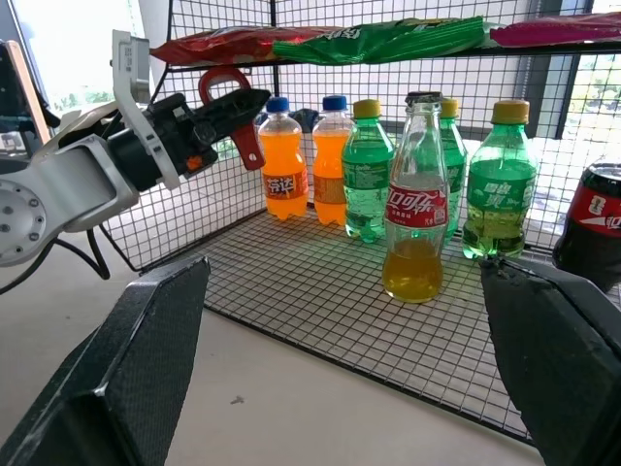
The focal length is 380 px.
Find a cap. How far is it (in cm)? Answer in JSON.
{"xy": [509, 112], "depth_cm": 32.9}
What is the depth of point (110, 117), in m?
0.317
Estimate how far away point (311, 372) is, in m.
0.276
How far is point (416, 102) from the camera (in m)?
0.293
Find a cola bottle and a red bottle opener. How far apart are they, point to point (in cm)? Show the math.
Cola bottle: pixel (417, 216), depth ≈ 30.3 cm
Red bottle opener: pixel (245, 138), depth ≈ 34.6 cm
Gap across the image ≈ 16.0 cm
Depth gap = 34.6 - 30.3 = 4.3 cm
Distance = √(gap across the image² + depth gap²) = √(16.0² + 4.3²) = 16.6 cm
